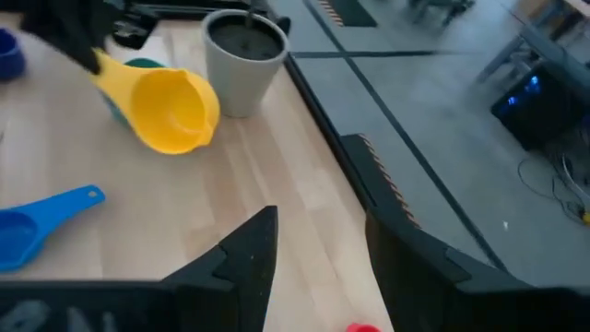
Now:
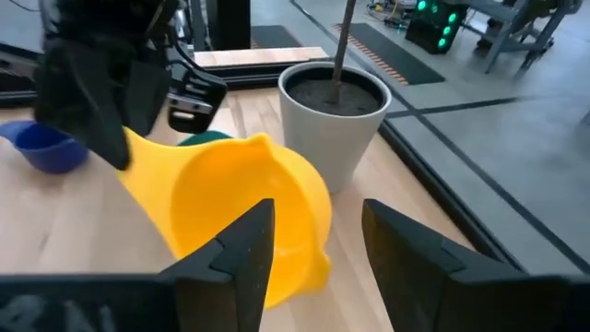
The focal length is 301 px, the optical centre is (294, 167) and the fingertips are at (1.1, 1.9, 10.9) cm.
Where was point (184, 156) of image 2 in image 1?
[135, 75]
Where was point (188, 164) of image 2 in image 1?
[138, 81]
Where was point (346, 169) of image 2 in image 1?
[253, 100]
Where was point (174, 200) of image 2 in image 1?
[134, 107]
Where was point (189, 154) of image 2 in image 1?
[138, 74]
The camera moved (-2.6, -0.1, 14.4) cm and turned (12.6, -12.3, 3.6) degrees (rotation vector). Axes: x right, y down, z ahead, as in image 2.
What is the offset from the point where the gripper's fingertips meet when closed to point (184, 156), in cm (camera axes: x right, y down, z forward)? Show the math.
Same point in image 1: (135, 75)
Lens distortion: small
With the camera's turn undone = (135, 75) rotated by (-12.6, 12.3, -3.6) degrees = (212, 156)
Parallax in x = 212 - 184 = 28 px
Pixels from centre = 212 - 294 = -82 px
Depth = (focal length * move right - pixels from centre * move ahead) / parallax = (301 * (-2.6) - (-82) * 14.4) / 28 = (-782.6 - (-1180.8)) / 28 = 398.2 / 28 = 14.2 cm
Right of the camera = (x - centre x) * depth / focal length = (184 - 294) * 14.2 / 301 = -5.2 cm
Down from the camera = (y - centre y) * depth / focal length = (156 - 167) * 14.2 / 301 = -0.5 cm
From the fingertips = (right, down, depth) - fingertips = (-5.2, -0.5, 14.2) - (1.1, 1.9, 10.9) = (-6.3, -2.4, 3.3) cm
Between the fingers? no
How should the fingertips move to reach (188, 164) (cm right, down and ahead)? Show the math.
Same point in image 1: (138, 81)
Lens distortion: small, but the shift is too small to rely on once the turn is undone
Estimated depth: about 14.1 cm
Right of the camera = (x - centre x) * depth / focal length = (188 - 294) * 14.1 / 301 = -5.0 cm
Down from the camera = (y - centre y) * depth / focal length = (164 - 167) * 14.1 / 301 = -0.1 cm
From the fingertips = (right, down, depth) - fingertips = (-5.0, -0.1, 14.1) - (1.1, 1.9, 10.9) = (-6.1, -2.0, 3.2) cm
Between the fingers? no
